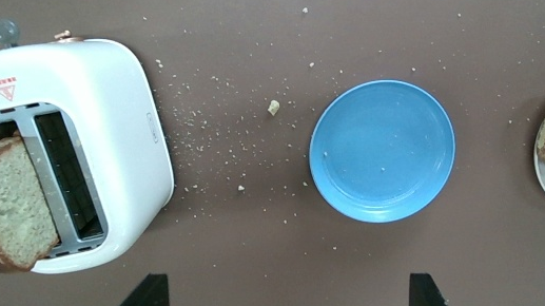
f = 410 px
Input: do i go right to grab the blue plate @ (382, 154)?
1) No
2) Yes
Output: 2
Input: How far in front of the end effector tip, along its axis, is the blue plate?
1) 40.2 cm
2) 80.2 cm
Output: 1
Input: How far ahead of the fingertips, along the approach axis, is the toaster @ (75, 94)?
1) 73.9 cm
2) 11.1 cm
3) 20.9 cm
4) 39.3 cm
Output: 3
